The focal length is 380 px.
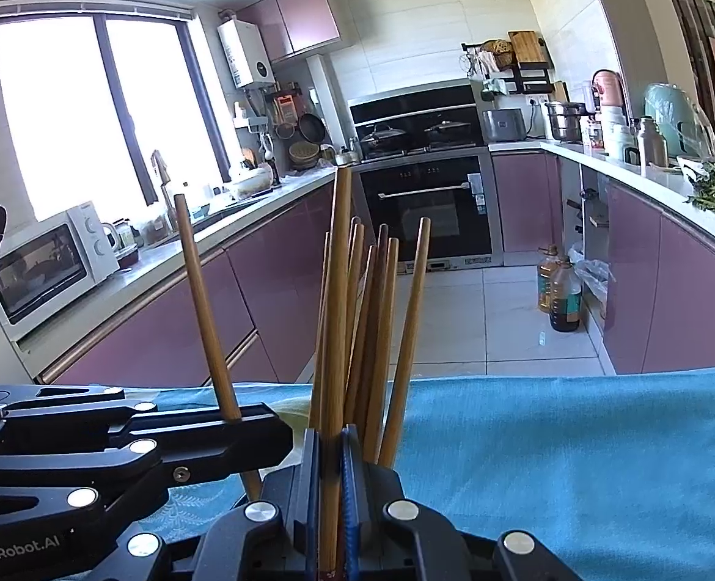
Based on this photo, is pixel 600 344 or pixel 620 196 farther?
pixel 600 344

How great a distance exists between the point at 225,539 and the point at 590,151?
1678 millimetres

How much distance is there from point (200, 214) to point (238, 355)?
2.941 feet

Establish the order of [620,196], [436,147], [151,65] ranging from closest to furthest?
[620,196] → [151,65] → [436,147]

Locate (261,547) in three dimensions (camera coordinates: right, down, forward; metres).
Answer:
(-0.019, 0.051, 0.061)

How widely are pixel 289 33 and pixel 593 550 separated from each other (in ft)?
9.690

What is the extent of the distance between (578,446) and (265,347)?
1213mm

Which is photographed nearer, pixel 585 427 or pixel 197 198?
pixel 585 427

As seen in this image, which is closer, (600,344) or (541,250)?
(600,344)

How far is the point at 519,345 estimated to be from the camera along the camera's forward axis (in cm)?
156.2

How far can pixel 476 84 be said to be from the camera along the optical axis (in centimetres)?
227.4

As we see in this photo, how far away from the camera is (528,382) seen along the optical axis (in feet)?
0.976

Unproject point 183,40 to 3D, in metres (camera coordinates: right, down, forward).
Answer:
(-1.075, -1.722, 1.891)

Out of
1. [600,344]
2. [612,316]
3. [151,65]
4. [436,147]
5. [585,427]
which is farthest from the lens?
[436,147]

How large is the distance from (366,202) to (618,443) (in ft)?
7.483

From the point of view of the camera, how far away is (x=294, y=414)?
1.089ft

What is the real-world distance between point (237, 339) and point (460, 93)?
7.214ft

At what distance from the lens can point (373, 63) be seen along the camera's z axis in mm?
2445

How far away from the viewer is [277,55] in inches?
91.11

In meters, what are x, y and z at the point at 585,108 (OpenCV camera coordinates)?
(1.141, -0.954, 1.468)

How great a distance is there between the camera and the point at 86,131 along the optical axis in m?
1.280

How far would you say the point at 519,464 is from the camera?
235mm

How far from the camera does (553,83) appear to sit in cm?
207.5
